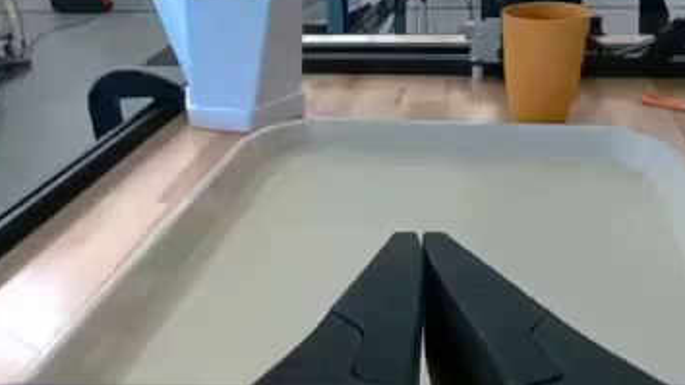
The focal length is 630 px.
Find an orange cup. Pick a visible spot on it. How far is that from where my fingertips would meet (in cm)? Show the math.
Where the fingertips would meet: pixel (426, 264), depth ≈ 11.0 cm
Orange cup: pixel (542, 24), depth ≈ 54.9 cm
Ahead = object depth − fingertip depth = 54.9 − 11.0 = 43.9 cm
Right of the fingertips ≈ 14.3 cm
Down from the fingertips ≈ -13.3 cm
Total distance = √(ahead² + right² + down²) = √(43.9² + 14.3² + (-13.3)²) = 48.0 cm
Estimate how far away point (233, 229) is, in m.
0.450
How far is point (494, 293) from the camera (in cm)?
8.0
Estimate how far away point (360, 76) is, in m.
0.761
